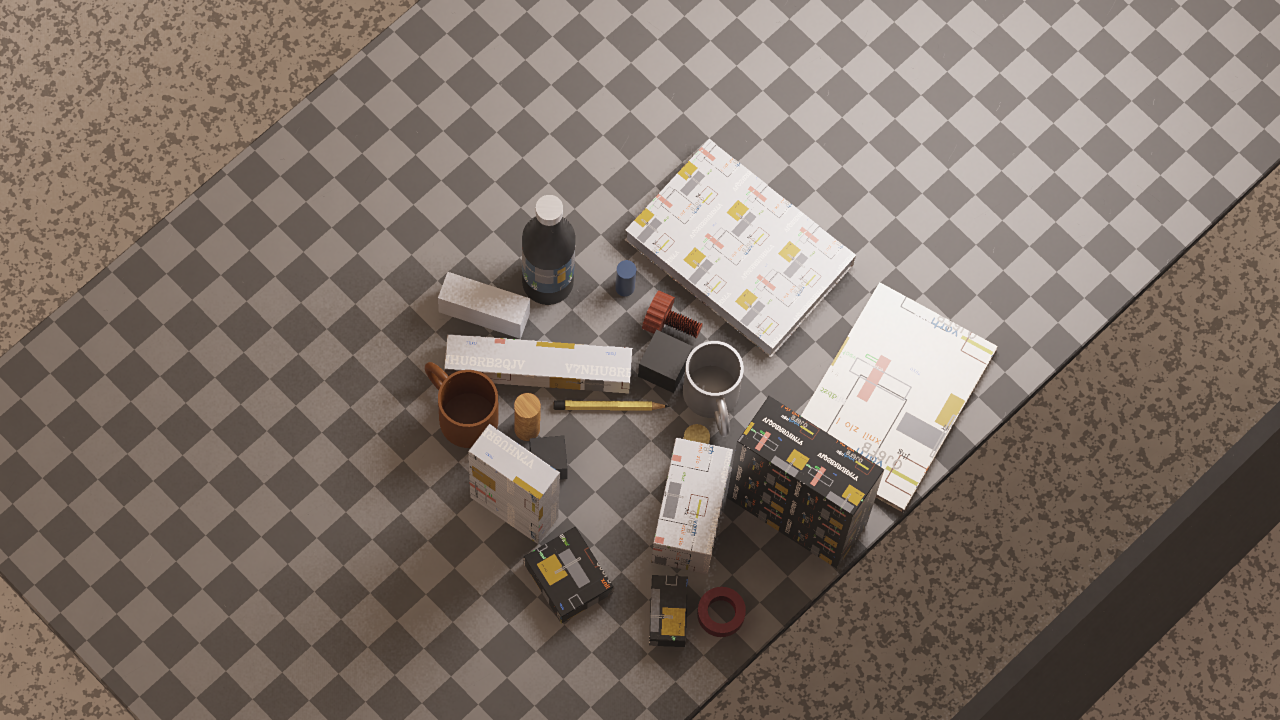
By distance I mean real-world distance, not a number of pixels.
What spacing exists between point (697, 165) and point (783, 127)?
0.411 feet

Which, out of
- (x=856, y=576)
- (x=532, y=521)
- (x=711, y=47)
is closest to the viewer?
(x=532, y=521)

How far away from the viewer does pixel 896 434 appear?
4079 mm

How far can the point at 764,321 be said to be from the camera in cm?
409.8

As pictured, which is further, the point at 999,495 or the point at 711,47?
the point at 999,495

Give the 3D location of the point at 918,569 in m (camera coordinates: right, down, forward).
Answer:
(0.371, 0.279, 4.757)

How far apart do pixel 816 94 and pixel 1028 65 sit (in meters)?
0.26

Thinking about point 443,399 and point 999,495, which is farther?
point 999,495

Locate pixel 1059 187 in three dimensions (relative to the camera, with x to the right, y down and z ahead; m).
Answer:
(0.493, -0.203, 4.199)

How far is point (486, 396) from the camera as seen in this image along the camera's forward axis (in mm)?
4077

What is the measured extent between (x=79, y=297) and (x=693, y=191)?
719 millimetres

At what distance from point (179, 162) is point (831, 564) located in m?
1.32

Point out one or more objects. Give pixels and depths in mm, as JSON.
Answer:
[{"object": "book", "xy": [899, 388], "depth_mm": 4097}, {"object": "cylinder", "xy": [527, 416], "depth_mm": 3998}]

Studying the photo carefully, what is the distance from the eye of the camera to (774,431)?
3.87 metres

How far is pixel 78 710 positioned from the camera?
15.284 ft

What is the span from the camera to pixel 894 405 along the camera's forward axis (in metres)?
4.09

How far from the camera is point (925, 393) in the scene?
4.10m

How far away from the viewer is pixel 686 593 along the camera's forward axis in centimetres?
399.5
